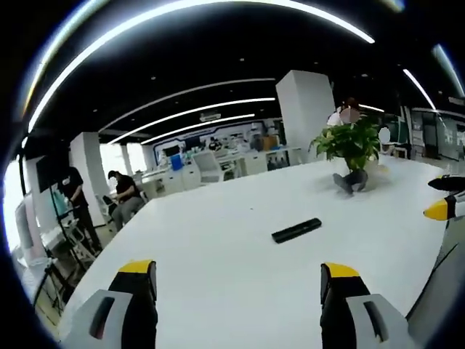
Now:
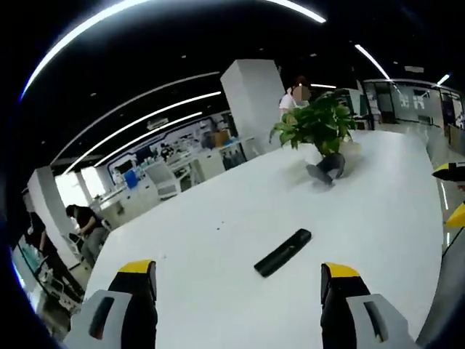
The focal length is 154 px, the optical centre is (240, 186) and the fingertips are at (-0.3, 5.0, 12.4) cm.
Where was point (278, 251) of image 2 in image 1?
[292, 229]
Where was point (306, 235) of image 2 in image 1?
[318, 223]
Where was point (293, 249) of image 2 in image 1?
[305, 230]
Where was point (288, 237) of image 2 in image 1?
[303, 221]
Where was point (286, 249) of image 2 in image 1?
[299, 229]
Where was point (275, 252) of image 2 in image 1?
[290, 229]
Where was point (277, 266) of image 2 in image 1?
[290, 237]
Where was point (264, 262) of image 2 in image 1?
[280, 233]
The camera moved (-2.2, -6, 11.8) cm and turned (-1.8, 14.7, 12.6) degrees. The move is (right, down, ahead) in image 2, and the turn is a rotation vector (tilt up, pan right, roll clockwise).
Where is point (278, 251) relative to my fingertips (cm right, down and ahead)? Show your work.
Same point in image 1: (292, 229)
Lens distortion: too large to triangulate
Depth by eye ≈ 30.8 cm
Right of the camera ≈ 8.2 cm
Down from the camera ≈ 14.2 cm
From the fingertips = (right, down, depth) - fingertips = (8.2, 14.2, 30.8) - (-0.3, 5.0, 12.4) = (8.5, 9.2, 18.4) cm
Would closing now pinch that exact spot? no
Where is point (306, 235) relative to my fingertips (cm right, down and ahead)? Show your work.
Same point in image 1: (318, 223)
Lens distortion: too large to triangulate
Depth by eye ≈ 31.9 cm
Right of the camera ≈ 15.3 cm
Down from the camera ≈ 11.2 cm
From the fingertips = (right, down, depth) - fingertips = (15.3, 11.2, 31.9) - (-0.3, 5.0, 12.4) = (15.6, 6.2, 19.5) cm
Would closing now pinch that exact spot? no
